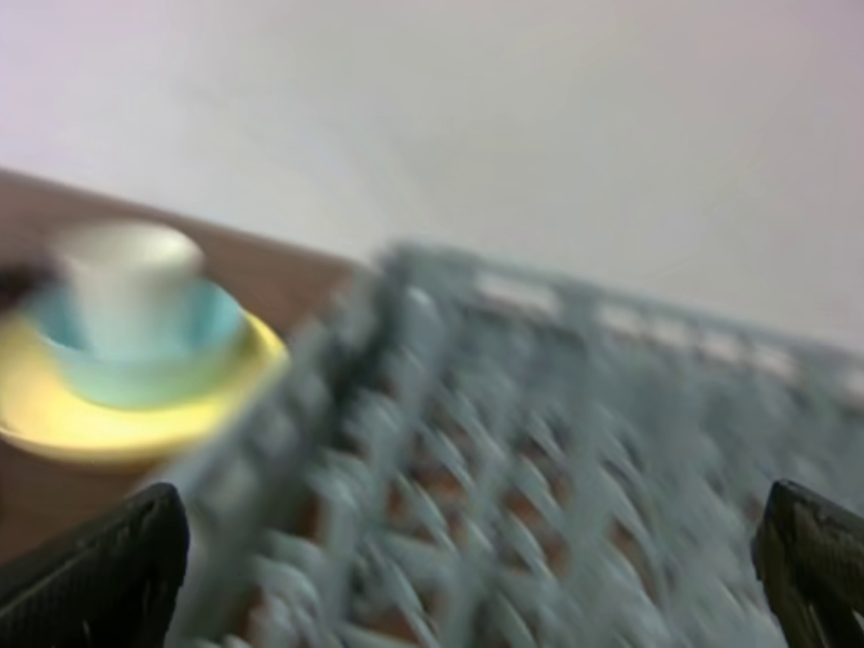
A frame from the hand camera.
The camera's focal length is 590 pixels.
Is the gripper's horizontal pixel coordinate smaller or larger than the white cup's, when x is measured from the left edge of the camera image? larger
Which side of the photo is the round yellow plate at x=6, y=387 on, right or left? left
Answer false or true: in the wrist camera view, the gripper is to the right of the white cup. true
